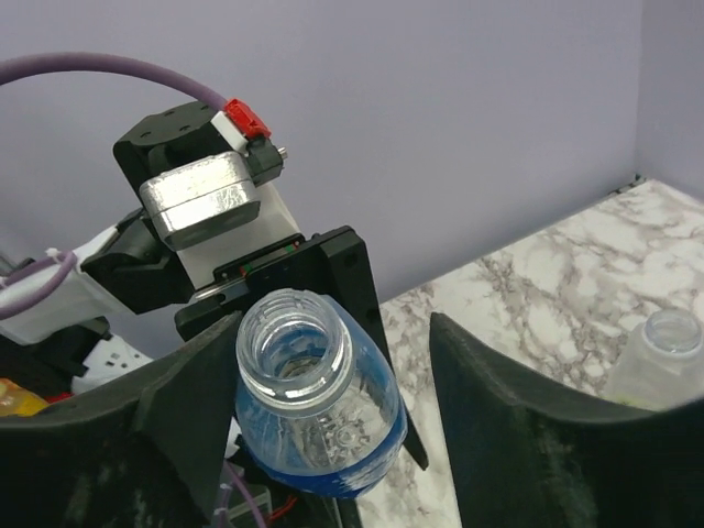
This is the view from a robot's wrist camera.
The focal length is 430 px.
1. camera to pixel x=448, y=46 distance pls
62 cm from the camera.
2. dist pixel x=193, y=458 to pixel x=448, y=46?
I'd say 66 cm.
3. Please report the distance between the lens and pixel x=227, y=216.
Approximately 18 cm.
